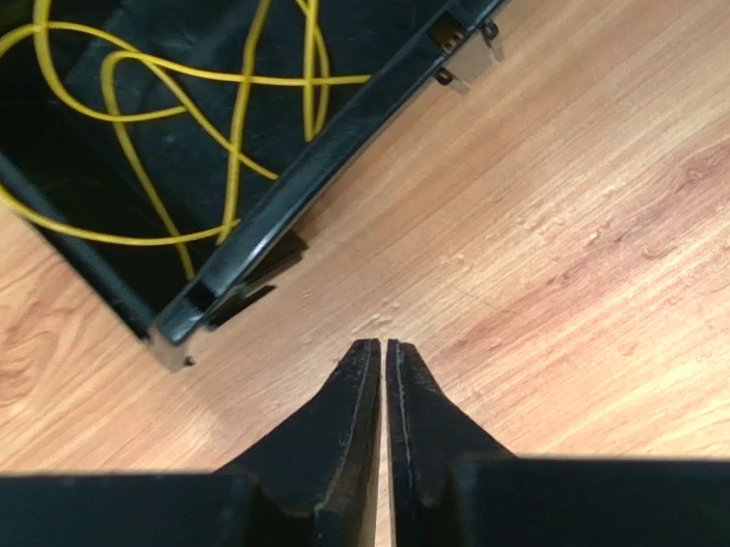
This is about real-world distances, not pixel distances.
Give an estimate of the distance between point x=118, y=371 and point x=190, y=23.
138 millimeters
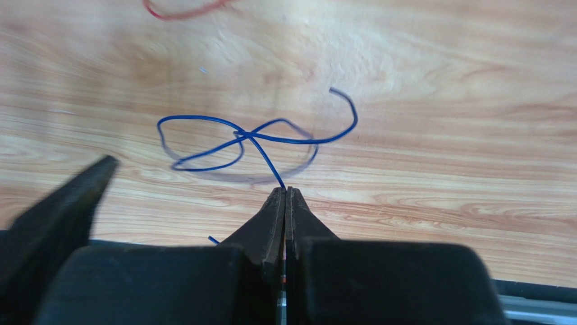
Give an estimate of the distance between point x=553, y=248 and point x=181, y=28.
359 millimeters
